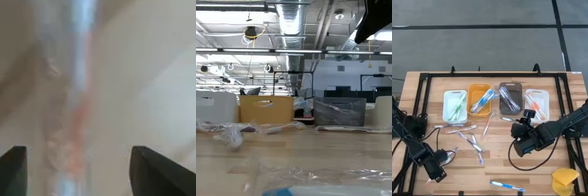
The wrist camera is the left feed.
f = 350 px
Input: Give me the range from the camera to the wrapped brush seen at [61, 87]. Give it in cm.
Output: ~11.6 cm
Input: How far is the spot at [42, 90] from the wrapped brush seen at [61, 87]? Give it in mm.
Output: ~7 mm
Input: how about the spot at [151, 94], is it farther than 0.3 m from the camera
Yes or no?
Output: No
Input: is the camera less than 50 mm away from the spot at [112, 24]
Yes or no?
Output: No
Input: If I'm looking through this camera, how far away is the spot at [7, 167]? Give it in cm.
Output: ~8.5 cm
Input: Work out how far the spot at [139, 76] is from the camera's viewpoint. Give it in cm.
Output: ~12.5 cm
